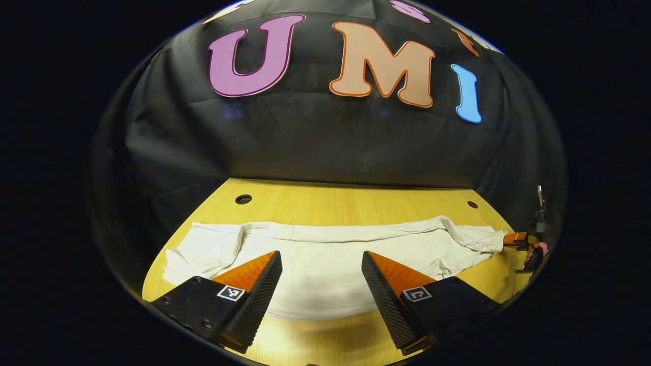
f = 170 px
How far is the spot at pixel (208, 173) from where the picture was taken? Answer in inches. 19.8in.
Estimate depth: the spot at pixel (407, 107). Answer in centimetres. 36.5cm.
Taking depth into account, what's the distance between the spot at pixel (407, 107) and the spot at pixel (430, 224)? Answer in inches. 14.4in.
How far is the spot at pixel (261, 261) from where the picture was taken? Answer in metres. 0.116m.
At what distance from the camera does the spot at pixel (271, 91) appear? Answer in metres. 0.342m.
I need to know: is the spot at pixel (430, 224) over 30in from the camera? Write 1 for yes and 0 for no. 0
